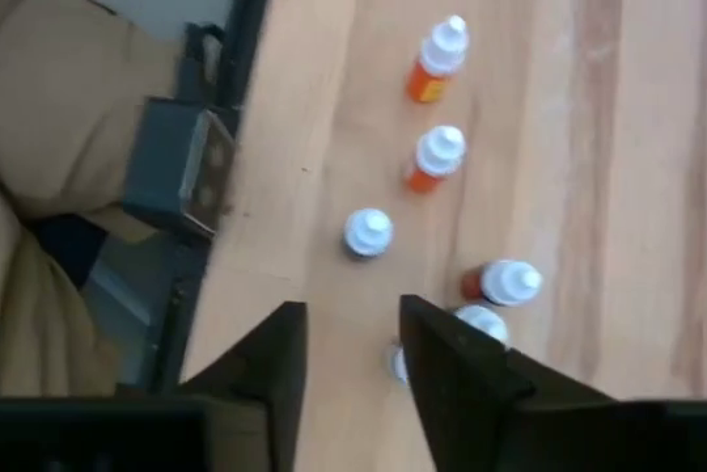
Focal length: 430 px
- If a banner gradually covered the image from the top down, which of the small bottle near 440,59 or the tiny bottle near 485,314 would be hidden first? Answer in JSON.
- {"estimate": "the small bottle"}
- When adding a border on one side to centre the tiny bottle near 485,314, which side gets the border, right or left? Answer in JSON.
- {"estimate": "right"}
